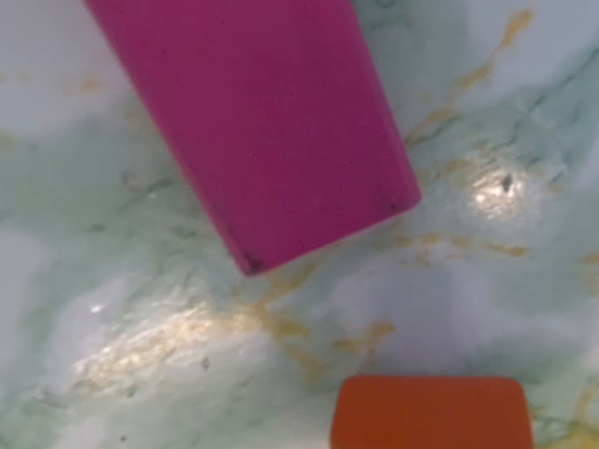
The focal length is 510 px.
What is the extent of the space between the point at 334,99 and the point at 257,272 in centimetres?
2.6

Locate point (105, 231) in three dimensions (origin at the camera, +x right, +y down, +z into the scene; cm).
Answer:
(-3.0, 0.1, 9.2)

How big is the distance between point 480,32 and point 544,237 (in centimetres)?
3.7

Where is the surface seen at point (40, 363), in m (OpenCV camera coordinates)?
(-0.044, 0.023, 0.102)

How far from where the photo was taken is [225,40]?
0.214 feet

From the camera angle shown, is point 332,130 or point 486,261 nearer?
point 332,130

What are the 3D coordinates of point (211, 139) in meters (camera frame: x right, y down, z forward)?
(-0.010, -0.010, 0.070)

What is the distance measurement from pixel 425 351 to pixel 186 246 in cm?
4.9

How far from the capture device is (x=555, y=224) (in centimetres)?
8.8

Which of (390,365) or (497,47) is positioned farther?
(390,365)

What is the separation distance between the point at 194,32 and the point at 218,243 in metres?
0.036

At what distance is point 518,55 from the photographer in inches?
3.01

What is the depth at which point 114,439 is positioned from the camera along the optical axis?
109mm

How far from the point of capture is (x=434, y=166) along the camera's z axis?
0.274 ft

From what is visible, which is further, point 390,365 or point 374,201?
point 390,365

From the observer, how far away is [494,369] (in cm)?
10.2

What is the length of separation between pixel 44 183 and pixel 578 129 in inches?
3.42

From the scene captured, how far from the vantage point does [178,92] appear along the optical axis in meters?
0.068

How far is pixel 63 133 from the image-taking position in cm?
8.6

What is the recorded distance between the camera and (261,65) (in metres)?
0.066
